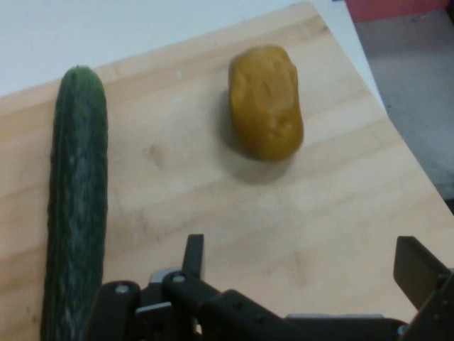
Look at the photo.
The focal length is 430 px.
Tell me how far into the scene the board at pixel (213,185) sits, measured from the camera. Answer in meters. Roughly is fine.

0.33 meters, roughly.

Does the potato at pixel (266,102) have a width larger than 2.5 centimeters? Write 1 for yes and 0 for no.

1

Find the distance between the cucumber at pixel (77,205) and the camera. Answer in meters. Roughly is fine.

Somewhere near 0.28 meters.

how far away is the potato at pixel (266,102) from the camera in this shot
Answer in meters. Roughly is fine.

The depth is 0.31 meters.

